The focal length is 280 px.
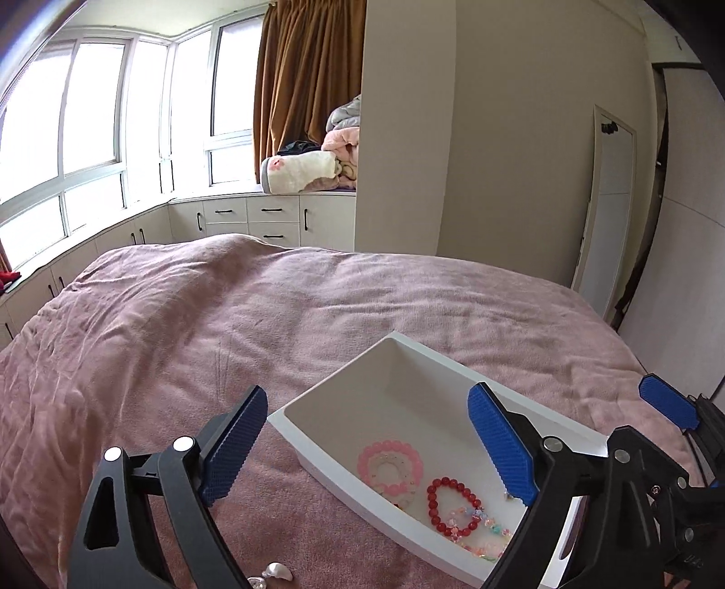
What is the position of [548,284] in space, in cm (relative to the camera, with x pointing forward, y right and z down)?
(66.5, 51.8, -8.1)

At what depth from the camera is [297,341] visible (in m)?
0.437

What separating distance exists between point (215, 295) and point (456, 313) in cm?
47.6

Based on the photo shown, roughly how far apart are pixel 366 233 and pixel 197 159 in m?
1.995

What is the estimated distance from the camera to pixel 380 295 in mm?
565

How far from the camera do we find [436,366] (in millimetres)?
294

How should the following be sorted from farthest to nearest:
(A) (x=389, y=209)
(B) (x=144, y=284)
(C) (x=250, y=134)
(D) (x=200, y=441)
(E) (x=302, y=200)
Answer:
(C) (x=250, y=134), (E) (x=302, y=200), (A) (x=389, y=209), (B) (x=144, y=284), (D) (x=200, y=441)

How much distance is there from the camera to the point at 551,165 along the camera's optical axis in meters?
0.987

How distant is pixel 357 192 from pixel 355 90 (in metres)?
1.108

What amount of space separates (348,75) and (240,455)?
2217mm

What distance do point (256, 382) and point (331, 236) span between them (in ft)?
4.339

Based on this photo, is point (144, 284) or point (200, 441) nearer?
point (200, 441)

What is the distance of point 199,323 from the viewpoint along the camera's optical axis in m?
0.428

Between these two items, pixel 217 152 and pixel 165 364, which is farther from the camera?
pixel 217 152

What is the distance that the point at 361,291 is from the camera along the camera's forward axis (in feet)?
1.890

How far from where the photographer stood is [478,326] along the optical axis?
18.81 inches

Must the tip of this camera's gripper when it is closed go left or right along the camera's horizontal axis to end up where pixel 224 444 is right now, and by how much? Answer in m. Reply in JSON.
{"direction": "left", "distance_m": 0.045}

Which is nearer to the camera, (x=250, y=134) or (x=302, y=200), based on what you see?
(x=302, y=200)

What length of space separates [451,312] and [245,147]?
223.5 centimetres

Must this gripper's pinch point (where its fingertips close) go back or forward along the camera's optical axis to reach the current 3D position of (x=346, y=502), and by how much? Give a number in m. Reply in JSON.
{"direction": "forward", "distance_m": 0.093}

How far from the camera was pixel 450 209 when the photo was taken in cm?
117.8

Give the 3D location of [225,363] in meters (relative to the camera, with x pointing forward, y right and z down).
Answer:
(0.359, -0.201, 0.072)

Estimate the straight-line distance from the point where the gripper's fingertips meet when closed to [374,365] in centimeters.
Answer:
19.1

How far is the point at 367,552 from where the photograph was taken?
0.190 meters

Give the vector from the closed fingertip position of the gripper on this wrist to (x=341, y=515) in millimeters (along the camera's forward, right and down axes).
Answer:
(92, -24, 166)

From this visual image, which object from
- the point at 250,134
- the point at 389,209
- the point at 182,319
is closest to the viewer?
the point at 182,319

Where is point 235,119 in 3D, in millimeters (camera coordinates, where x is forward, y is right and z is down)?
(1709, -1081, -1605)
